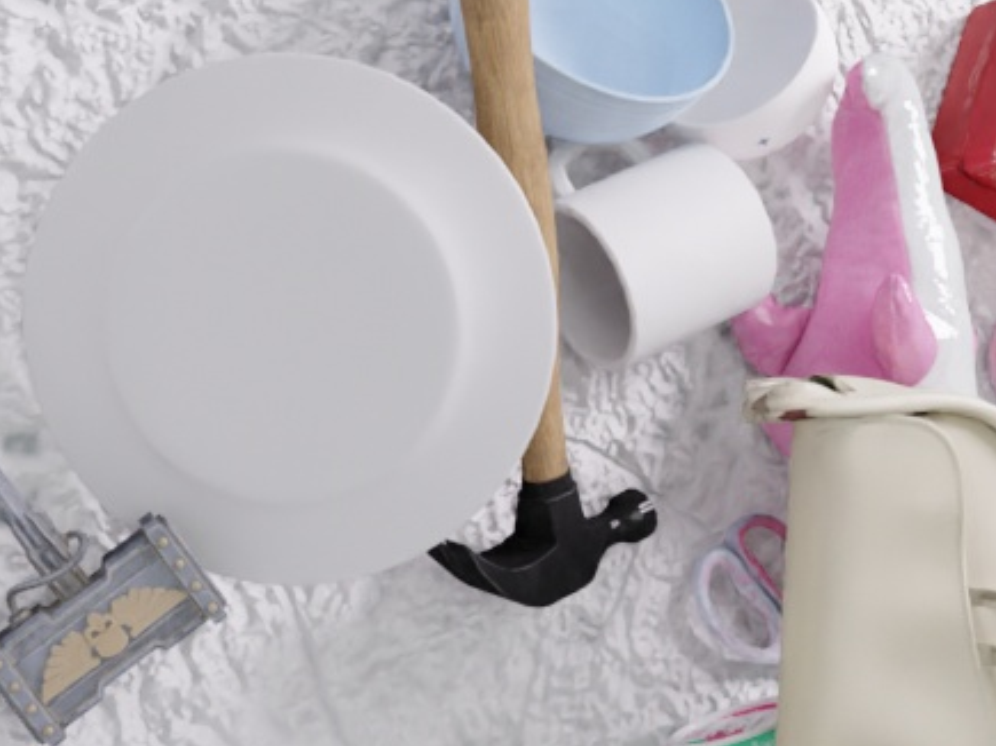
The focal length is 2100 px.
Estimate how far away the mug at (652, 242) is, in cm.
106.8
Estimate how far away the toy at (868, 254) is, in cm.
111.8
